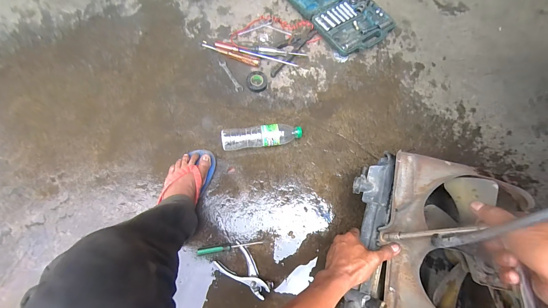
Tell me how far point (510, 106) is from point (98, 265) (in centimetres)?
105.5

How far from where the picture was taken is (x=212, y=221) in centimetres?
65.1

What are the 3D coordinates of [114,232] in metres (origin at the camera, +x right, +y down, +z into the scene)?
(-0.151, 0.074, 0.237)

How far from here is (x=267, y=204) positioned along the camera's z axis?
67.1 centimetres

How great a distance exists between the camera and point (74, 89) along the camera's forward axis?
2.497ft

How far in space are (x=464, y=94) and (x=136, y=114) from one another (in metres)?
0.995

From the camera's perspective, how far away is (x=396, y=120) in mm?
752

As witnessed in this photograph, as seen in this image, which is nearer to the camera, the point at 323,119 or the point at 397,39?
the point at 323,119

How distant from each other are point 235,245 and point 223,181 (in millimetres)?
169

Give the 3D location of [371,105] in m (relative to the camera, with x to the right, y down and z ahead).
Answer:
(0.296, -0.147, 0.763)

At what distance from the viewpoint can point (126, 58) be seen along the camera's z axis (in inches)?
30.98

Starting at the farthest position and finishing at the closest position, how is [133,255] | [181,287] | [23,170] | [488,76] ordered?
[488,76] > [23,170] > [181,287] > [133,255]

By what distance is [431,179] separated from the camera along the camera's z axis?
488 millimetres

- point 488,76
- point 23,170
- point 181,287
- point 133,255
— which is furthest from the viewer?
point 488,76

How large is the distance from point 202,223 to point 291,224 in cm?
23.1

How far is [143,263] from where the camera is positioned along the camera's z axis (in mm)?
217

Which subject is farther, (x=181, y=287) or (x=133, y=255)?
(x=181, y=287)

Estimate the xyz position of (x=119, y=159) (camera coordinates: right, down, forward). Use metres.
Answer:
(-0.420, 0.016, 0.681)

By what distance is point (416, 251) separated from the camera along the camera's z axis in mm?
430

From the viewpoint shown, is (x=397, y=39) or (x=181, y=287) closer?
(x=181, y=287)

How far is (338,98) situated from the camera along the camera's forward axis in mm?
770

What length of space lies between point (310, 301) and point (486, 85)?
2.827 feet

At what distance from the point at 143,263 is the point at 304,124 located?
1.947ft
